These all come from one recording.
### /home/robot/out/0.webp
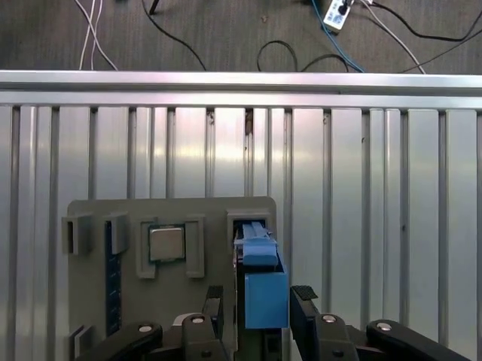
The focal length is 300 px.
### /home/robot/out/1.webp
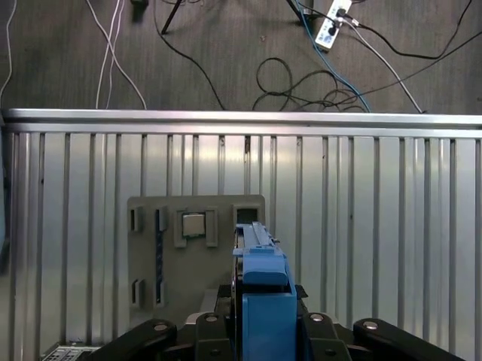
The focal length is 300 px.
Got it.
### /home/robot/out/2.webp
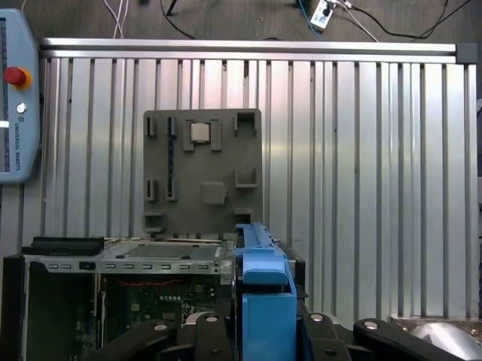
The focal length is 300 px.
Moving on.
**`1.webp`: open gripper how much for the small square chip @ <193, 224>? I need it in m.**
~0.032 m

